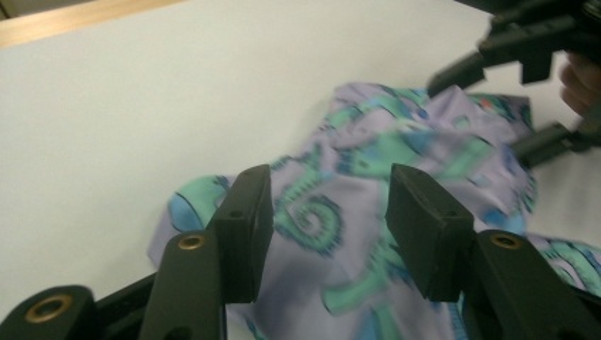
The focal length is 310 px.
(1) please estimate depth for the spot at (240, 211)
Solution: ~7.4 cm
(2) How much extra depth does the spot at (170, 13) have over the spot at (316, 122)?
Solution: ~9.4 cm
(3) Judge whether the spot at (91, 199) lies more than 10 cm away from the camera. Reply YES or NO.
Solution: YES
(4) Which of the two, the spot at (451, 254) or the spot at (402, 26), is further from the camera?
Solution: the spot at (402, 26)
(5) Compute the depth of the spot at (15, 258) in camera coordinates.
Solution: ~15.2 cm
